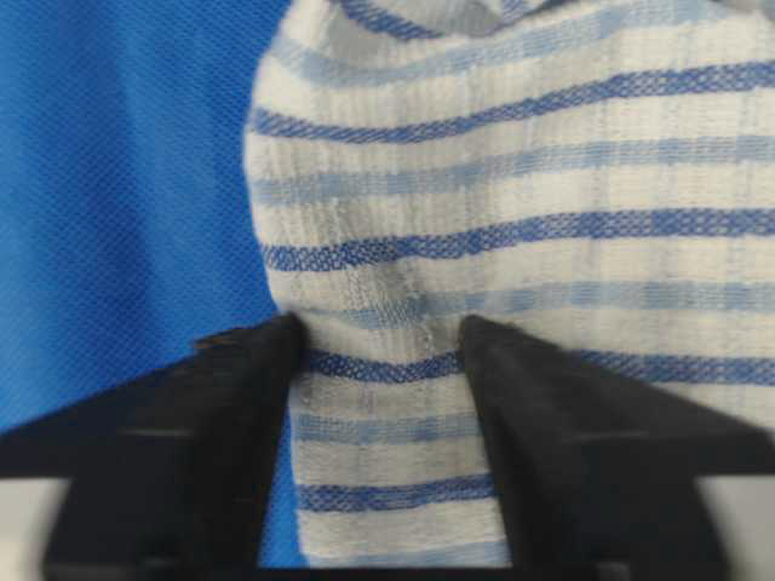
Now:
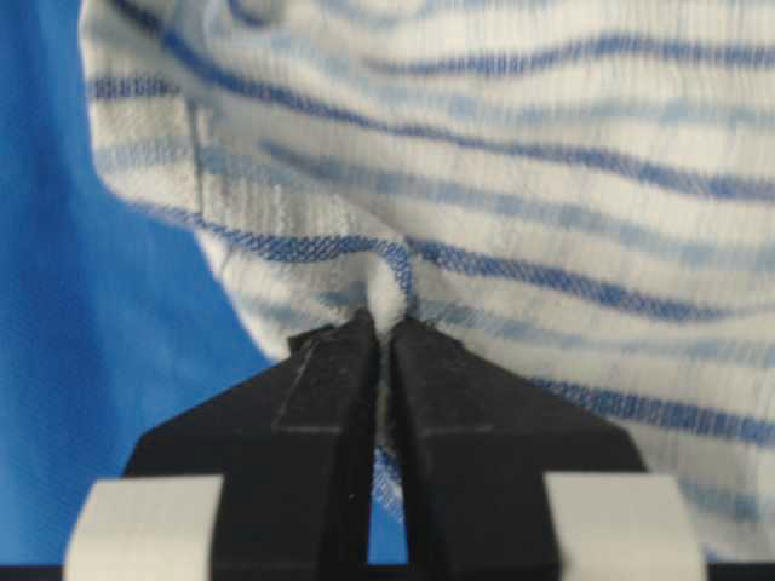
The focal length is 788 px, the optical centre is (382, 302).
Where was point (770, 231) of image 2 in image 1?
out of view
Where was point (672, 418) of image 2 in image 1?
out of view
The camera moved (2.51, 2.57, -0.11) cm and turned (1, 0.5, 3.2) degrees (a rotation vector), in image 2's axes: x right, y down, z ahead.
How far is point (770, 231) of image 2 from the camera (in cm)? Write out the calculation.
Same point in image 1: out of view, so can't triangulate
Depth by eye: about 16.2 cm
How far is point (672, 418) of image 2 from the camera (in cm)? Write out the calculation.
Same point in image 1: out of view, so can't triangulate
Depth by eye: about 16.2 cm
